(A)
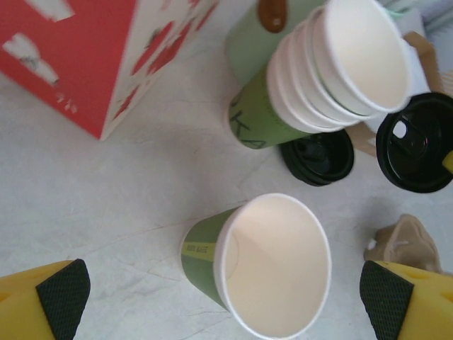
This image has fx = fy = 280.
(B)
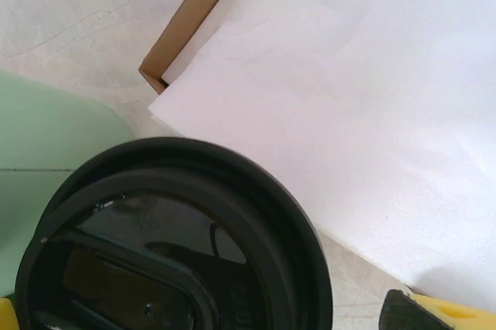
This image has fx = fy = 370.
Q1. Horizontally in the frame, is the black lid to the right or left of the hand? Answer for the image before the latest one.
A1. right

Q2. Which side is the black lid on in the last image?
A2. left

